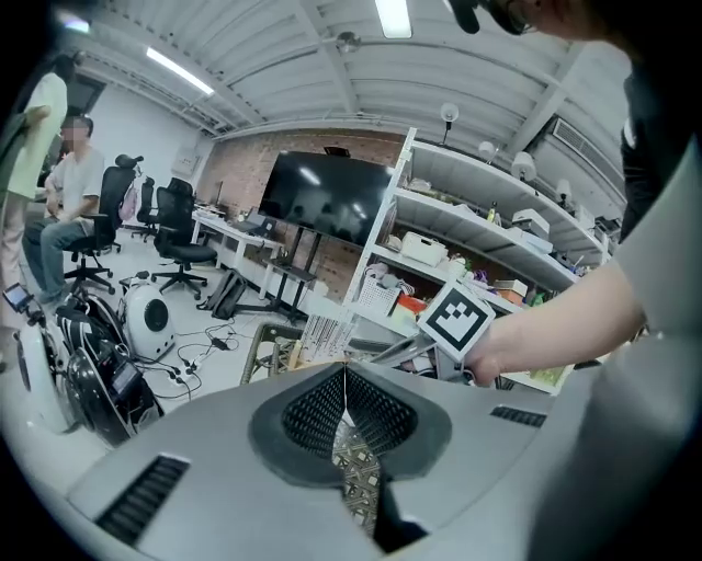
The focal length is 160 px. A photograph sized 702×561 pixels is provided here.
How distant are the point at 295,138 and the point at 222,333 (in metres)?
2.742

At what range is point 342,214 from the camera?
1315mm

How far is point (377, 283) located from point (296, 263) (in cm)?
127.3

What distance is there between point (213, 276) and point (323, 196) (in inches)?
75.58

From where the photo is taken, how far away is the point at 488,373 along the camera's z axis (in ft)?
0.475

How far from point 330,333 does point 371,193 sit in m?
1.253

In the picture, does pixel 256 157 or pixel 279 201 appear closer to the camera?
pixel 279 201

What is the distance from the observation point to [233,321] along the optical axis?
1.318 meters

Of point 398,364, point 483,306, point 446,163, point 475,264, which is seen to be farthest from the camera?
point 475,264

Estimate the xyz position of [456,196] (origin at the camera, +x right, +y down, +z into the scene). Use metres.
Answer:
(1.098, -0.858, 1.391)

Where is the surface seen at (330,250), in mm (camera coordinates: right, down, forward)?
(-201, -356, 1876)

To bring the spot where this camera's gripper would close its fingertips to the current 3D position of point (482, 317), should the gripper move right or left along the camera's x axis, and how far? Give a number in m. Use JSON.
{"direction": "right", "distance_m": 0.136}

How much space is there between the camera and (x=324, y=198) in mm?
1338

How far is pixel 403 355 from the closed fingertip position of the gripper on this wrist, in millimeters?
112

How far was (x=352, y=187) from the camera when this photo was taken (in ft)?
4.161

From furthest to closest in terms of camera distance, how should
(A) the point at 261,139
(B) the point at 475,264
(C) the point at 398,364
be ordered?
(A) the point at 261,139
(B) the point at 475,264
(C) the point at 398,364

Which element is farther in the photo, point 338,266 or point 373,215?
point 338,266

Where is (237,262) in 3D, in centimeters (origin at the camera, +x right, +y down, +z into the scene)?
(-108.4, -18.5, 144.4)

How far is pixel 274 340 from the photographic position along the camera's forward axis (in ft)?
1.333

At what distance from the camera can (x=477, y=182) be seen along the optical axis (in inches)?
39.60

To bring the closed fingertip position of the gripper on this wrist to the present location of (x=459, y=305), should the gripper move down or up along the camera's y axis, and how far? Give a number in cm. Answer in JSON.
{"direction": "up", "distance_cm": 2.7}

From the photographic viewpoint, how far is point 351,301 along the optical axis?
112.8 centimetres

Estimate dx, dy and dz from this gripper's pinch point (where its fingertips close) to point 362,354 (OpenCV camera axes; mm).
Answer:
(38, 182, 394)

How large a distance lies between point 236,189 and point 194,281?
178.0cm

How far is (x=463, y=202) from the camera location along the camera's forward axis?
54.48 inches

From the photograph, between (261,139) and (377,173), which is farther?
(261,139)

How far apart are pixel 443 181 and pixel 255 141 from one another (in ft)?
10.496
